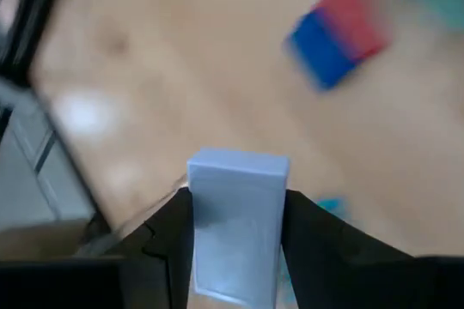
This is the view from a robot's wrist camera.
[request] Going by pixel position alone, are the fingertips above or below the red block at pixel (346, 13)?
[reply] In the picture, the fingertips are below the red block at pixel (346, 13).
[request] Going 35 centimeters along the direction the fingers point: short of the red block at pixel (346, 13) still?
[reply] No
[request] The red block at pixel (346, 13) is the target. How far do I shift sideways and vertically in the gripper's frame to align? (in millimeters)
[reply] The gripper should go 101 millimeters right and 83 millimeters up.
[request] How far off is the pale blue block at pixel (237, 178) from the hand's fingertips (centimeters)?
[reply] That's about 2.0 centimeters.
